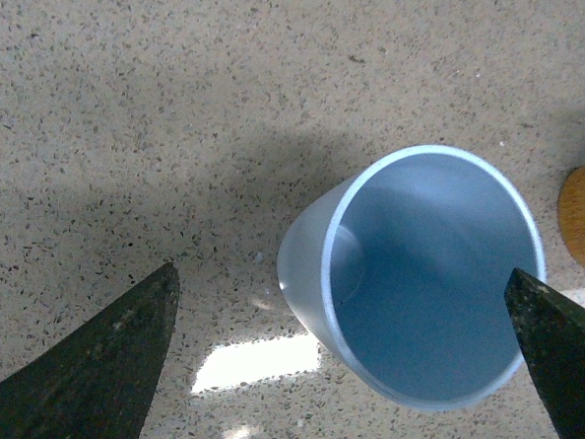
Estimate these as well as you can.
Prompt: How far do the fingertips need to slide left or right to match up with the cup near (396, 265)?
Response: right by 39 mm

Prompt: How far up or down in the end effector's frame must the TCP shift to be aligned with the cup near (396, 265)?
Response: down by 50 mm

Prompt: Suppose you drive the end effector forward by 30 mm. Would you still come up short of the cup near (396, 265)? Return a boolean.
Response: true

